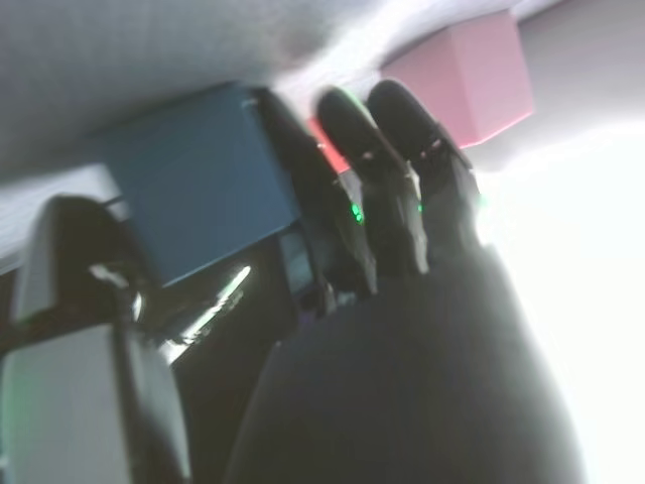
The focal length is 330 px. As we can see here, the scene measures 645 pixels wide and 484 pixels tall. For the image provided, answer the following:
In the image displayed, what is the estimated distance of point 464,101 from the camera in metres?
0.197

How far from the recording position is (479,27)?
0.200 metres

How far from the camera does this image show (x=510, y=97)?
211 mm

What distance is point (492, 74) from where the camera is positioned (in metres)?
0.204

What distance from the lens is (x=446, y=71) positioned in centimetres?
19.8

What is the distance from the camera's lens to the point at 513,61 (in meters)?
0.215

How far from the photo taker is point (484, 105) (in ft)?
0.657
